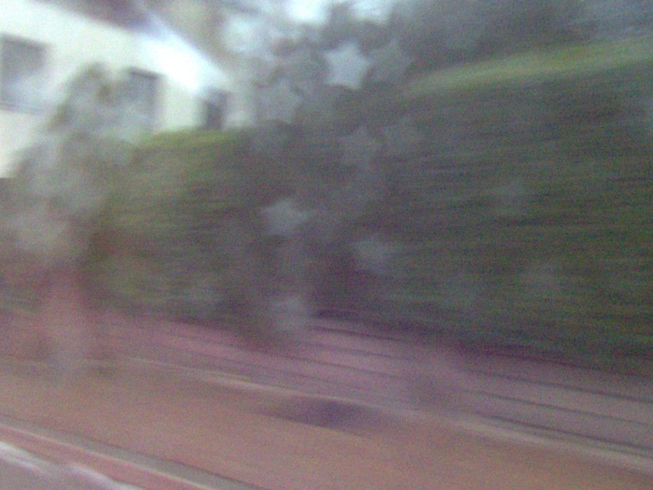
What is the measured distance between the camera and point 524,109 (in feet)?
13.0

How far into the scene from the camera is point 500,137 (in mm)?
4038

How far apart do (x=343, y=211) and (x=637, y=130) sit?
2066mm

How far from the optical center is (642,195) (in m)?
3.48

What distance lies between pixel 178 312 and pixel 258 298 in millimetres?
1100

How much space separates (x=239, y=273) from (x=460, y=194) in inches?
88.9

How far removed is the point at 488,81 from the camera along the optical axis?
4.14 m

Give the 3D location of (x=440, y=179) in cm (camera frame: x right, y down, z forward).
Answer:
(79, -44, 431)

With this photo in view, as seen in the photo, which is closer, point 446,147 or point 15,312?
point 446,147

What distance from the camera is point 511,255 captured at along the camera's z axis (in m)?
3.97

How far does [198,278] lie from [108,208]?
1547 mm

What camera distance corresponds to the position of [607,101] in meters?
3.60

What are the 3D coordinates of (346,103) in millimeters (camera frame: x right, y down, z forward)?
(196, -1337, 5993)

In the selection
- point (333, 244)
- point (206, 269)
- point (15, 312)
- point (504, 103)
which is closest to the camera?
point (504, 103)

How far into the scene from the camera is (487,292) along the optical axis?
4.04m

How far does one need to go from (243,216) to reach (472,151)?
90.6 inches

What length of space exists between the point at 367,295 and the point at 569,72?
2.07m

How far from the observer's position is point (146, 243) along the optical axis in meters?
6.31

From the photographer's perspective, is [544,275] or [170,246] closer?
[544,275]

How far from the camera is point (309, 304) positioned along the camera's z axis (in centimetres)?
511

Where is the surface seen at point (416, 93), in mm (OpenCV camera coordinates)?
(651, -1064, 4473)

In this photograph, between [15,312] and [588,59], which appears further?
[15,312]

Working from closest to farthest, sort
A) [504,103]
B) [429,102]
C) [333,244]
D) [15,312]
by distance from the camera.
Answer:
[504,103]
[429,102]
[333,244]
[15,312]
